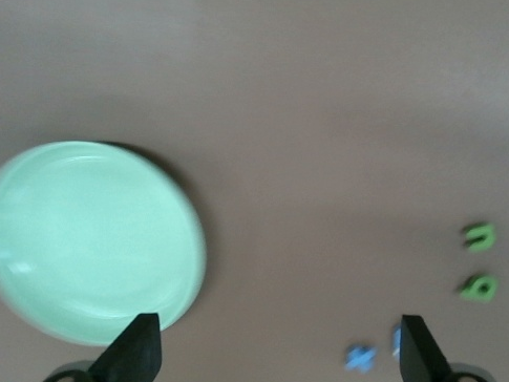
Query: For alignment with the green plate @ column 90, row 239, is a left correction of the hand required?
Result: yes
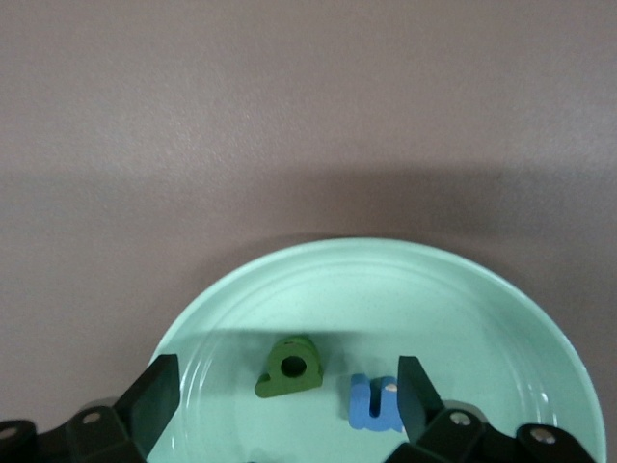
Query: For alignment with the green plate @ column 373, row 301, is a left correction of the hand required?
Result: no
